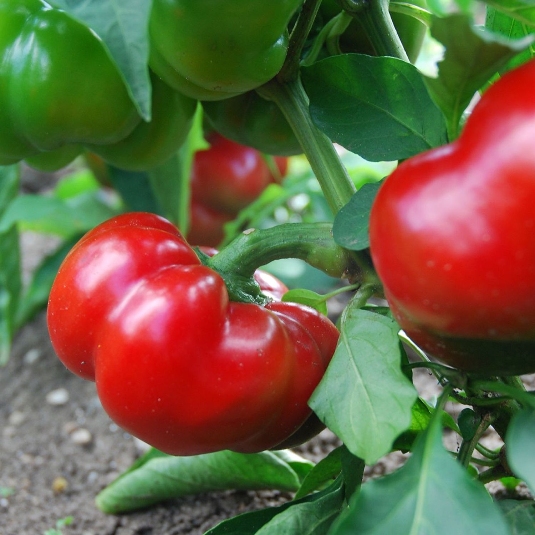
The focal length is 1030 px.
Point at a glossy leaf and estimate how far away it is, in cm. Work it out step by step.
Location: (195, 478)
Edge pixels: (96, 497), (290, 467)
Span in pixels = √((290 − 96)² + (497 − 467)²) = 196 px
Real span ≈ 7.4 cm
Distance from the camera = focal length × real span / span in pixels = 1030 × 7.4 / 196 = 38.9 cm
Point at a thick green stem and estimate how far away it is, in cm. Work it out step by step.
Location: (285, 248)
Edge pixels: (212, 258), (346, 250)
Span in pixels = √((346 − 212)² + (258 − 250)²) = 134 px
Real span ≈ 4.3 cm
Distance from the camera = focal length × real span / span in pixels = 1030 × 4.3 / 134 = 33.1 cm
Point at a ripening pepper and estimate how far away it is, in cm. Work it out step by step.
Location: (184, 343)
Edge pixels: (60, 270), (315, 422)
Span in pixels = √((315 − 60)² + (422 − 270)²) = 297 px
Real span ≈ 8.7 cm
Distance from the camera = focal length × real span / span in pixels = 1030 × 8.7 / 297 = 30.2 cm
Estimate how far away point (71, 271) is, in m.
0.31
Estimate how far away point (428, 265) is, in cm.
25.7
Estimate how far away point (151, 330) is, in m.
0.29
